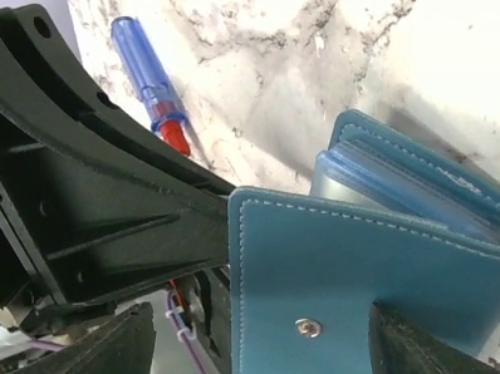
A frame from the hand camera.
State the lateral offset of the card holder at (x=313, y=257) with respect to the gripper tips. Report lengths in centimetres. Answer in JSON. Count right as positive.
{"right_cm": 1.5}
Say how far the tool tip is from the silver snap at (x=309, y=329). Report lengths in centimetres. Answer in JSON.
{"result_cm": 2.0}
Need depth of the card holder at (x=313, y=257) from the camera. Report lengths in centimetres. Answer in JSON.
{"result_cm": 13.7}
